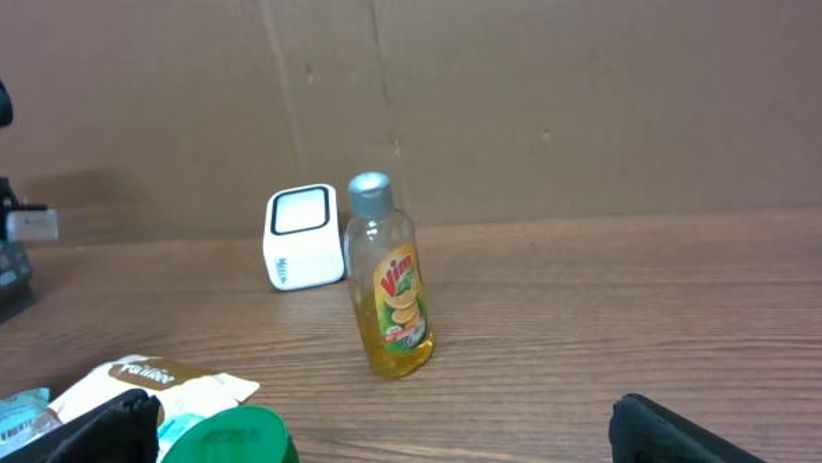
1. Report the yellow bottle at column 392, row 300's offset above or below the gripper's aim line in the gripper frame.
down by 10.7 centimeters
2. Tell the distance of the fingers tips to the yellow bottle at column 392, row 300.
around 24.9 centimeters
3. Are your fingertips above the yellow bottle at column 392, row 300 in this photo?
no
